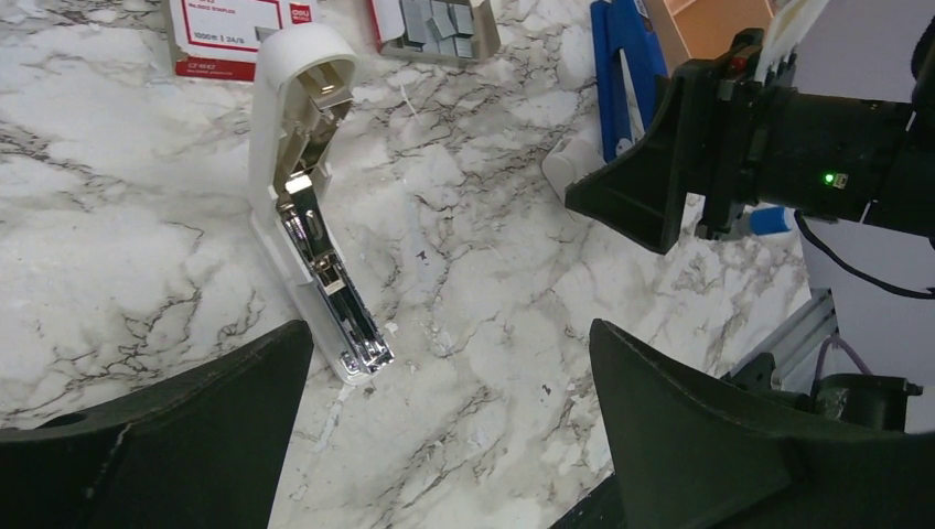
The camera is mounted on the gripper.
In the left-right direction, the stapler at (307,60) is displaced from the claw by 40 mm to the left.
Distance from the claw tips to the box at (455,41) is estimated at 227 mm.
